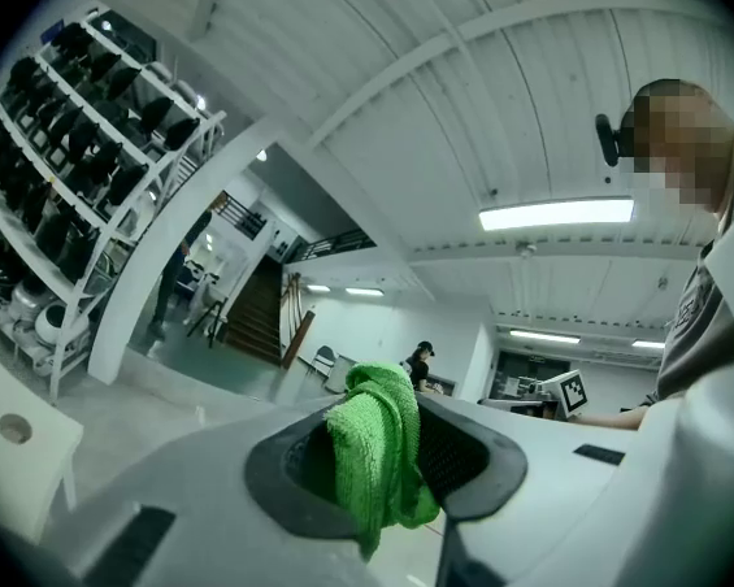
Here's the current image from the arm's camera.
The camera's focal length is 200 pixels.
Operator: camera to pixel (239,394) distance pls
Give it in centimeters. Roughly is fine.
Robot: 166 cm.
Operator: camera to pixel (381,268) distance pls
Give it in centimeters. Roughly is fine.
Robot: 369 cm.
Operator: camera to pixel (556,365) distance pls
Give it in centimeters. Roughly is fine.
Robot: 339 cm.
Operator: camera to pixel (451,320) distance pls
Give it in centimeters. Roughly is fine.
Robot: 331 cm.
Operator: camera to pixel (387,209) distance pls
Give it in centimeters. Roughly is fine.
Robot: 243 cm.
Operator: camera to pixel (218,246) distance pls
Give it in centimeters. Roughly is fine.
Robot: 560 cm.
